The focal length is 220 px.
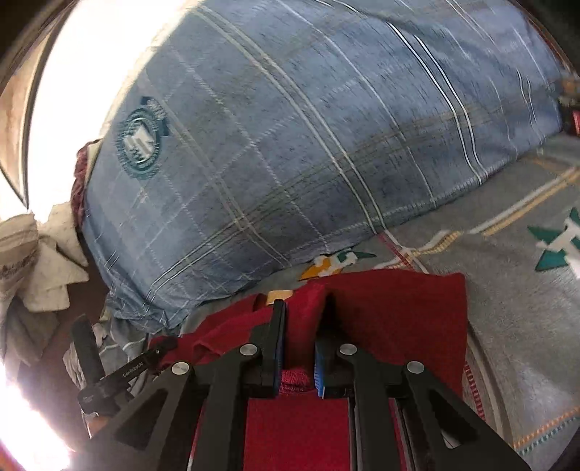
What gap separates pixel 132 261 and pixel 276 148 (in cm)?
43.1

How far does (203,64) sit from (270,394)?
35.1 cm

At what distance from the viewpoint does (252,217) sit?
0.302 metres

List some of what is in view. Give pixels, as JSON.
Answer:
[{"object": "red garment", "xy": [399, 319]}]

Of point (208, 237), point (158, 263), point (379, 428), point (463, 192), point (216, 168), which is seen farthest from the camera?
point (158, 263)

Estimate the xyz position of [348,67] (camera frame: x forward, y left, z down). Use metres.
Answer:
(0.180, -0.061, -0.194)

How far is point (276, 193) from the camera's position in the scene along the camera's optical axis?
0.909 feet

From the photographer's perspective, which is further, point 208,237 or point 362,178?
point 208,237

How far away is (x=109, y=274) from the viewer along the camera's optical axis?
47.5 centimetres

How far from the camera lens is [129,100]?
0.826ft

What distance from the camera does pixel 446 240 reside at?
0.179 meters

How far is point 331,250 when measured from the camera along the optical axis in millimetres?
304

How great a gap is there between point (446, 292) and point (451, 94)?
20.5 cm

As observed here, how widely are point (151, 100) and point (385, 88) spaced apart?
0.336m

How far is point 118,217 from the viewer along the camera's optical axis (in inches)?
15.17

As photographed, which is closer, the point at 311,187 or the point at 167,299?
the point at 311,187

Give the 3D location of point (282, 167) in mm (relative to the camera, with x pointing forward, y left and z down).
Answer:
(259, 12, -96)

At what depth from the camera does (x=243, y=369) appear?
2.69 inches
